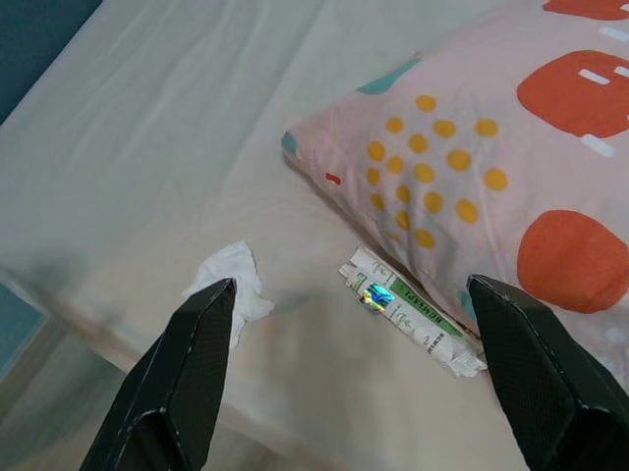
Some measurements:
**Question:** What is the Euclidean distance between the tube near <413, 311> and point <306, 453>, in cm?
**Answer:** 14.3 cm

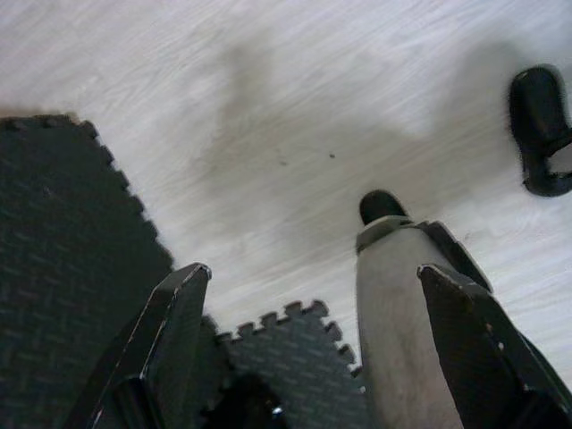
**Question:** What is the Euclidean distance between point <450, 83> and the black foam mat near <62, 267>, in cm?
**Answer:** 61.4 cm

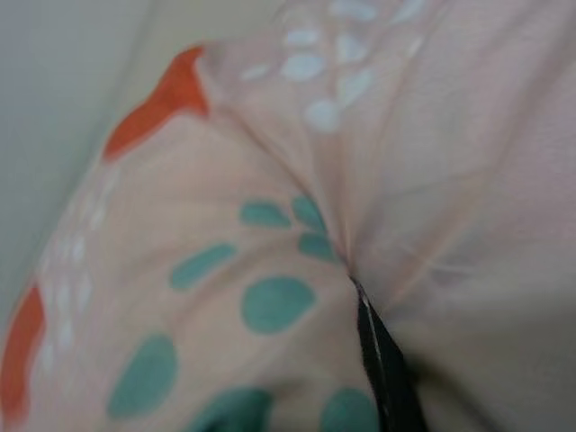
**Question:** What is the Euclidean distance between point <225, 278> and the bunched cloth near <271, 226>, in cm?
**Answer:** 1.7 cm

